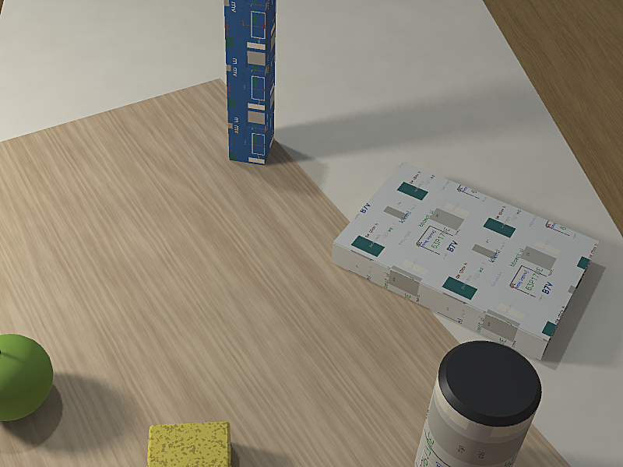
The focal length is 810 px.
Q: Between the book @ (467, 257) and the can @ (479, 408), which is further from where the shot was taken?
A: The book
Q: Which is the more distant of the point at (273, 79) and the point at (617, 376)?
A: The point at (273, 79)
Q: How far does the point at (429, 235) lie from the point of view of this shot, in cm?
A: 74.4 centimetres
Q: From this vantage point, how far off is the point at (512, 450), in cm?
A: 52.5 centimetres
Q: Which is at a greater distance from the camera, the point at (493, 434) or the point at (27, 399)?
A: The point at (27, 399)
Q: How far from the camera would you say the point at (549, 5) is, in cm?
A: 250.9 centimetres
